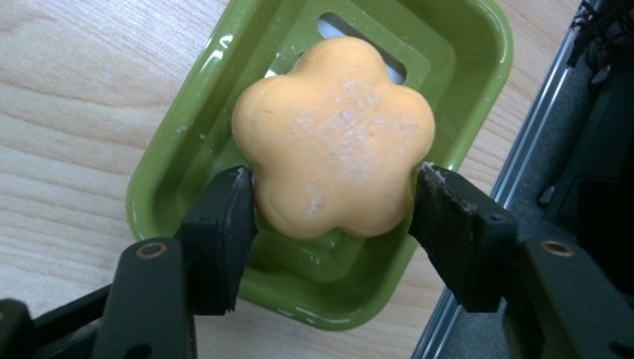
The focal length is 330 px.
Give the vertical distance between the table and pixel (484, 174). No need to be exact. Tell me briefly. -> Pixel (484, 174) is 0 cm above the table.
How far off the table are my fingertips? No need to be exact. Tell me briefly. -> The tool tip's height over the table is 3 cm.
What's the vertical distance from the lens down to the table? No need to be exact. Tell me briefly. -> The lens's height over the table is 13 cm.
